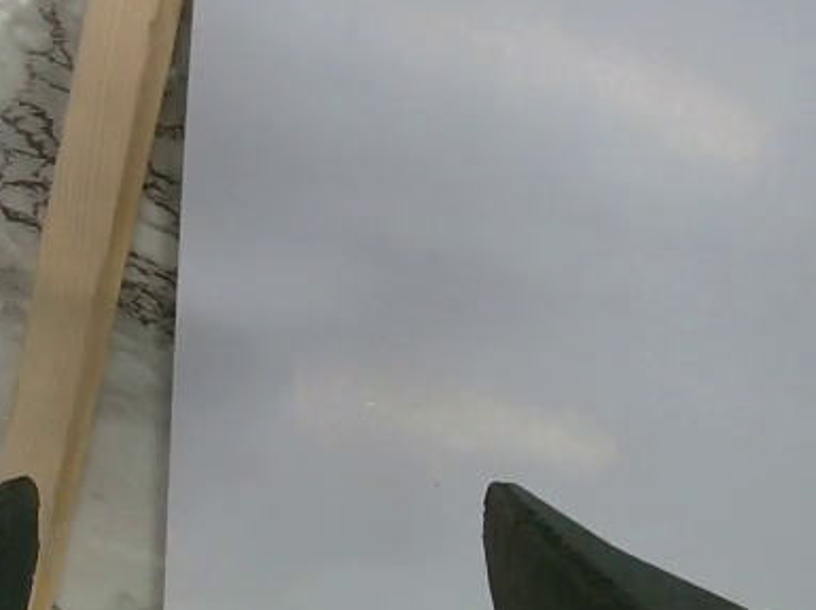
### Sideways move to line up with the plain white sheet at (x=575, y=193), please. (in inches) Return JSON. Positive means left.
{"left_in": -3.3}

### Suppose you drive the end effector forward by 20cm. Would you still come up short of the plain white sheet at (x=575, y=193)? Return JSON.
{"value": false}

